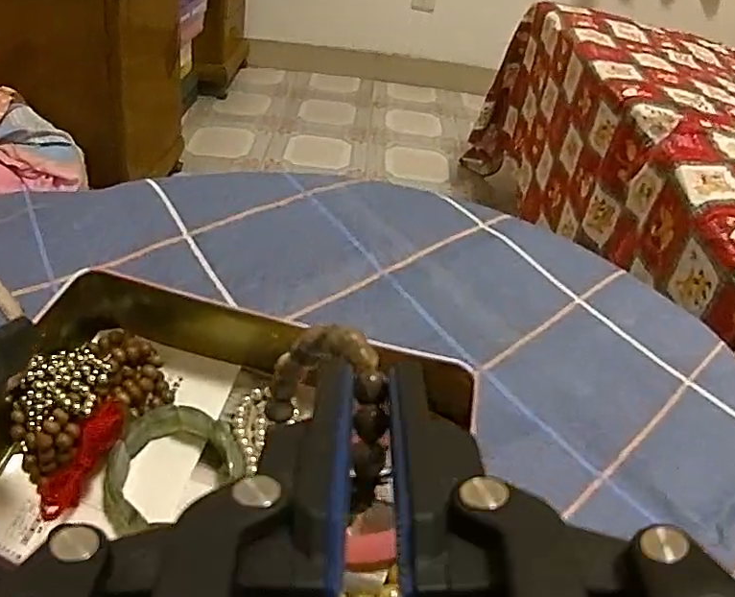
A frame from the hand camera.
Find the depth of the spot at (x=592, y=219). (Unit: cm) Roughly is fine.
I'd estimate 86 centimetres.
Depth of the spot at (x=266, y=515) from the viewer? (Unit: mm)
It's about 78 millimetres away.
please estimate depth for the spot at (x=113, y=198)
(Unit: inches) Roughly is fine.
Depth: 15 inches.
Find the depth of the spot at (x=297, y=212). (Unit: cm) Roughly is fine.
Roughly 40 centimetres from the viewpoint.
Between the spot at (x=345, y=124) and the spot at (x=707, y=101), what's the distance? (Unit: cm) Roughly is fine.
About 130 centimetres, straight-line.
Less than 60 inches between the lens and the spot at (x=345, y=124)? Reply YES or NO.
NO
